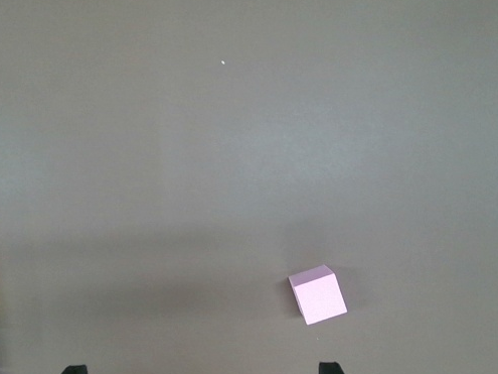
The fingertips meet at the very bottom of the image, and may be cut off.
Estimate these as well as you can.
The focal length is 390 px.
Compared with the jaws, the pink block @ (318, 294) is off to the right.
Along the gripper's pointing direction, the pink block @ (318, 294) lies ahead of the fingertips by 15.0in.
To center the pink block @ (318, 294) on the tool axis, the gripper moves 5.5in right and 3.1in down.
